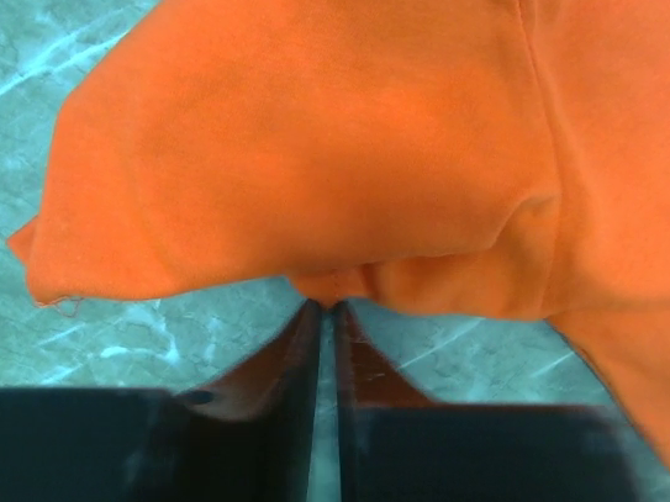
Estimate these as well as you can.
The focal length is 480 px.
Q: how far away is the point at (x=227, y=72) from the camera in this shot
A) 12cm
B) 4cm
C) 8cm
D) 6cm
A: A
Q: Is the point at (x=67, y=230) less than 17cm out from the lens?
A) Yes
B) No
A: A
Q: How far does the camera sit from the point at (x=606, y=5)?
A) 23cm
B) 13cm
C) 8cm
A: B
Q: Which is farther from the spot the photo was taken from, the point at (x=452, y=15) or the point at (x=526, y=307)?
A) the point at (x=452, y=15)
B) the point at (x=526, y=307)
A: B
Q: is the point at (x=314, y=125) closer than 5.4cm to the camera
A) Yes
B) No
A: B
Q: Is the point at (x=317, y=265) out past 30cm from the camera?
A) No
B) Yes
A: A
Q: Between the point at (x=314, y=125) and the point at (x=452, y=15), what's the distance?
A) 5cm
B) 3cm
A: A
